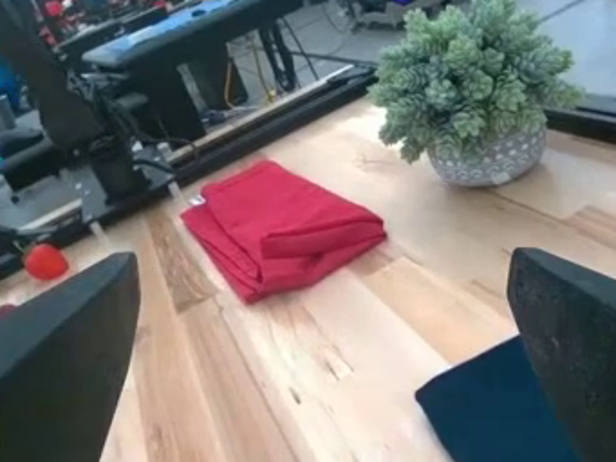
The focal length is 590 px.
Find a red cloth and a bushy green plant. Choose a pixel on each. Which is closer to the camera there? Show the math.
Red cloth: pixel (277, 206), depth ≈ 57.3 cm
Bushy green plant: pixel (470, 83), depth ≈ 40.1 cm
Comparison: 40.1 < 57.3
Closer to the camera: bushy green plant
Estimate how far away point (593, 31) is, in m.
2.978
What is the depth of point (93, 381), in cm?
8.5
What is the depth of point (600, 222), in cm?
38.0
